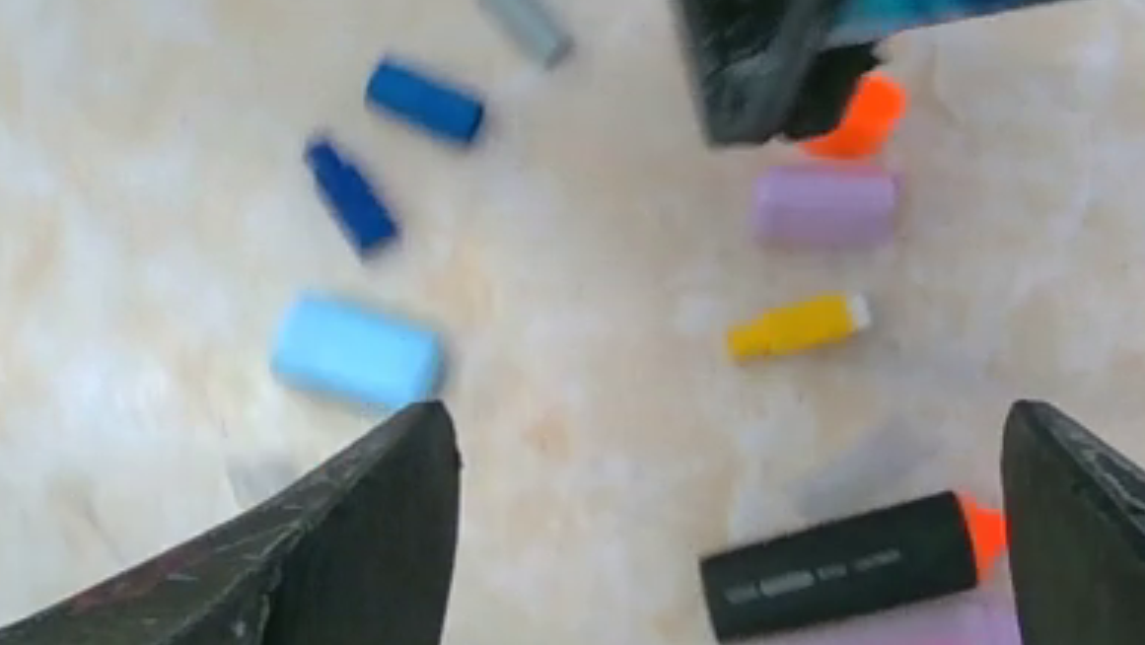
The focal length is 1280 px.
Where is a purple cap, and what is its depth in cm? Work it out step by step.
Pixel: (829, 202)
Opposite edges: (752, 205), (897, 205)
Size in pixels = 897 − 752 = 145 px
Actual size ≈ 4.1 cm
Distance from the camera = focal length × actual size / size in pixels = 1280 × 4.1 / 145 = 36.2 cm
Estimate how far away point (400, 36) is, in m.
0.374
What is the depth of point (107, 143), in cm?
35.2
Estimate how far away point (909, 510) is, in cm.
35.2
